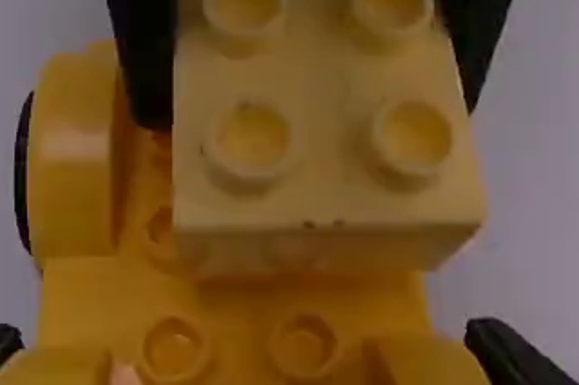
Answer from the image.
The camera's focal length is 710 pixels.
> By how much, and which way, is the brick near (328,96) off to the side of the gripper? Give it in centimetres.
0.8 centimeters to the right
